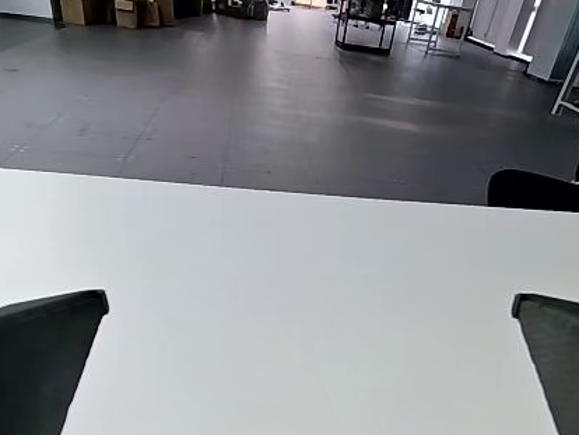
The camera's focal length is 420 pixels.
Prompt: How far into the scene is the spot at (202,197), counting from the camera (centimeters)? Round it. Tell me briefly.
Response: The z-distance from the camera to the spot at (202,197) is 38 centimeters.

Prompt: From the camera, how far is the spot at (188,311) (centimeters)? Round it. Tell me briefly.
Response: The spot at (188,311) is at a depth of 25 centimeters.

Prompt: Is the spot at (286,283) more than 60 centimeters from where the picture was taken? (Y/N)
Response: N.

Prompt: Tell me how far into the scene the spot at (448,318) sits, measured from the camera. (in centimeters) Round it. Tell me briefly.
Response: Looking through the camera, the spot at (448,318) is about 27 centimeters away.

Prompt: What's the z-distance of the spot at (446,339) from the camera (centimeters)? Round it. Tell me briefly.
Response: In camera coordinates, the spot at (446,339) has a depth of 25 centimeters.

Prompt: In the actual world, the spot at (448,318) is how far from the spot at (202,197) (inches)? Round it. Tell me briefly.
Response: The straight-line distance between the spot at (448,318) and the spot at (202,197) is 9 inches.

